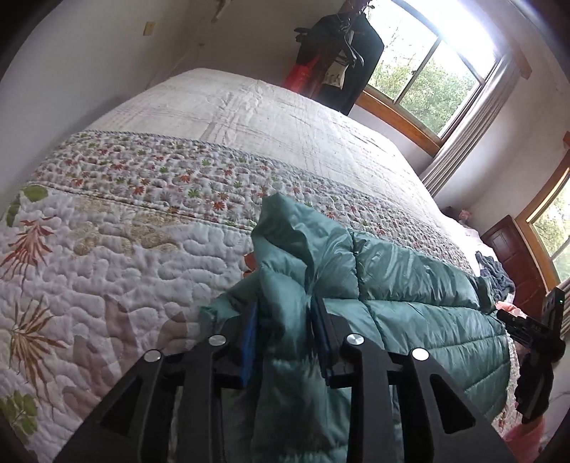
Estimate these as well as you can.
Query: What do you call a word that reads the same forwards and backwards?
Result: A palindrome
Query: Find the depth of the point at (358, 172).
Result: 46.9 cm.
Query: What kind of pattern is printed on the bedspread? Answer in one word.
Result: Floral
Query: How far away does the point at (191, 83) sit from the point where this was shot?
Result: 49.2 cm.
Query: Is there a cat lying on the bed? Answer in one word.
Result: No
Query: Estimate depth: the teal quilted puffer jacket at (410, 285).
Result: 17.9 cm.
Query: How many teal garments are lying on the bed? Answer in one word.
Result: One
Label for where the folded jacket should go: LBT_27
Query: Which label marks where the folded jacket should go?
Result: LBT_27
